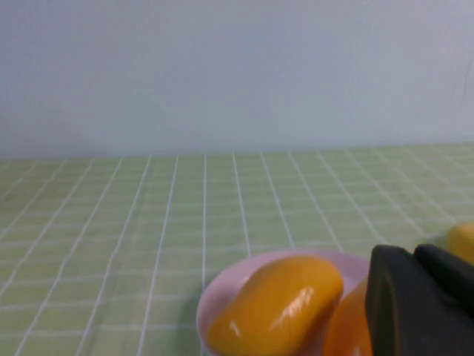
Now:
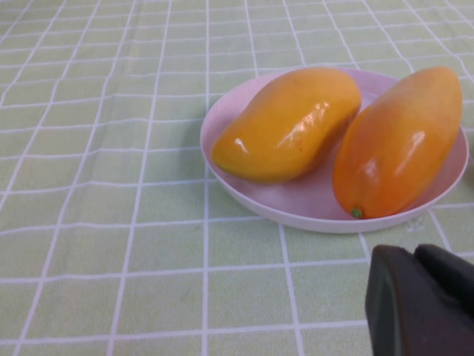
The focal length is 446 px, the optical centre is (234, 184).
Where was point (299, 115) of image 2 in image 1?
[287, 301]
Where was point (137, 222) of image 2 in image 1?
out of view
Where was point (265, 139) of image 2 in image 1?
[257, 323]
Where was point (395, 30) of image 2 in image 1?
[370, 212]
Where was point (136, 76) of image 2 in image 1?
[139, 252]
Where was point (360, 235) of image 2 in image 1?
out of view
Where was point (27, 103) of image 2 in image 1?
[34, 280]
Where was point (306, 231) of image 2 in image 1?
out of view
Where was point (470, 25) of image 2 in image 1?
[438, 208]
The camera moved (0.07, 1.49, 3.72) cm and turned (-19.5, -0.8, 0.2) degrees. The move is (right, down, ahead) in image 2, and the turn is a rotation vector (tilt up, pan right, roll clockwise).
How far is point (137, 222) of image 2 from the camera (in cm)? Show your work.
Same point in image 1: out of view, so can't triangulate
Estimated depth: about 28.8 cm
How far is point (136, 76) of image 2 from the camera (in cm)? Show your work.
Same point in image 1: (139, 252)
Lens distortion: small
With the camera's turn undone = (139, 252) rotated by (19.5, 0.8, -0.2) degrees = (145, 99)
Shift in y = 99 - 76 = 23 px
Pixels from centre = 99 - 184 = -85 px
Depth = (focal length * move down - pixels from centre * move ahead) / shift = (446 * 1.49 - (-85) * 3.72) / 23 = (664.54 - (-316.2)) / 23 = 980.74 / 23 = 42.6 cm
